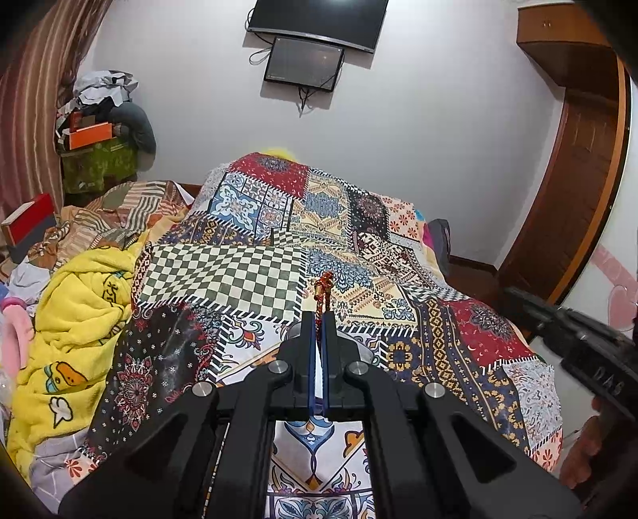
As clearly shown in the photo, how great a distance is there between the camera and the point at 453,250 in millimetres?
1867

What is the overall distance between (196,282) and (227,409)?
273 mm

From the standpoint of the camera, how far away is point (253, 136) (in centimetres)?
132.0

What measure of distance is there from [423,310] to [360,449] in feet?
0.769

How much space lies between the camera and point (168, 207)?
2.661 feet

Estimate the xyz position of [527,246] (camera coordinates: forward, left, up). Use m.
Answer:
(1.525, -1.757, 0.095)

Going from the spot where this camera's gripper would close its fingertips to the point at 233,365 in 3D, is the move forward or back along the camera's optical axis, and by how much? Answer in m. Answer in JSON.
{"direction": "forward", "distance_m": 0.098}

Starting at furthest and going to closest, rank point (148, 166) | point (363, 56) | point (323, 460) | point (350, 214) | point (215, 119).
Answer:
point (148, 166)
point (215, 119)
point (363, 56)
point (350, 214)
point (323, 460)

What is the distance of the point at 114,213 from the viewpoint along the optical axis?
2.250 ft

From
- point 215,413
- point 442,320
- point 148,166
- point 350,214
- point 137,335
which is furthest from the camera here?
point 148,166

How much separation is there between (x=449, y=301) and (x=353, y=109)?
4.164ft

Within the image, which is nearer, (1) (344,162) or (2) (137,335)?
(2) (137,335)

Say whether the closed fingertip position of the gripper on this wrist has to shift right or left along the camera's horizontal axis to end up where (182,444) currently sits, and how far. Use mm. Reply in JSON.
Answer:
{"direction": "left", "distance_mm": 35}

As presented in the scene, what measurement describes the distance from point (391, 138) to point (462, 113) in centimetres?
57.5

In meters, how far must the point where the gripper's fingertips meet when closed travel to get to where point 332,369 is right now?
0.052

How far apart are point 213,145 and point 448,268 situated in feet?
5.732

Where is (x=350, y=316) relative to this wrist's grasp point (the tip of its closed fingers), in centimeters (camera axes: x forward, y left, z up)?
(18.8, -4.1, -4.4)

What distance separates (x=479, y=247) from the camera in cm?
184.9

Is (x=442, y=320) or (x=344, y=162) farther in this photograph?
(x=344, y=162)

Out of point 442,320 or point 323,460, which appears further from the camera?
point 442,320

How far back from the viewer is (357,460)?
0.557ft

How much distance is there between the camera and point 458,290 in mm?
1593

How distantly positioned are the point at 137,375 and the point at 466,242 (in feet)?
7.211

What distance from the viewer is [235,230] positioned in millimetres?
532

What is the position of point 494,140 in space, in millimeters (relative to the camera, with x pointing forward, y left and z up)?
(1316, -1284, 859)

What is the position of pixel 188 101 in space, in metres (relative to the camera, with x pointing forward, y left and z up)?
(1.130, 0.817, 0.965)

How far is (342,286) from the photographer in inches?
13.91
